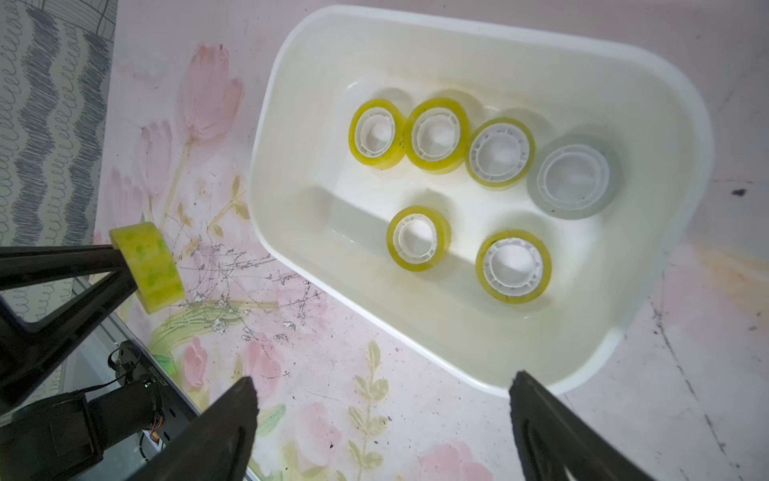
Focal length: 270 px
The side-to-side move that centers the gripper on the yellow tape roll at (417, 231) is 2.9 centimetres to the right.
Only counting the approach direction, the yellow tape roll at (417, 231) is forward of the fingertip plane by 13.7 centimetres.
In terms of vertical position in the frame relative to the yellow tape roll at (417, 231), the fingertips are further down.
